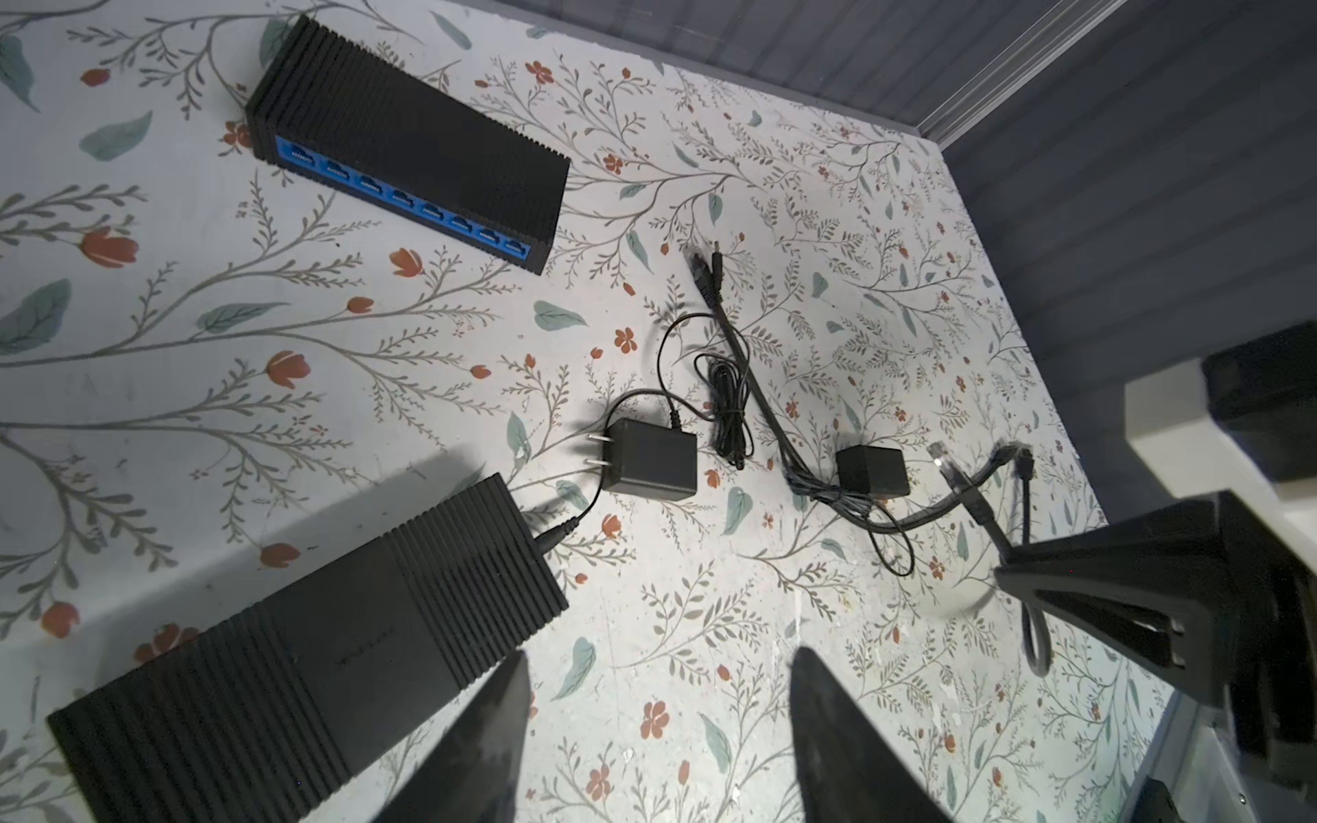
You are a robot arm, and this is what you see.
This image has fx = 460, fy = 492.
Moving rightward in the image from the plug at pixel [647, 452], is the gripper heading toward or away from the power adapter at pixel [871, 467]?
toward
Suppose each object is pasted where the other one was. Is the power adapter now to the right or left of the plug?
left
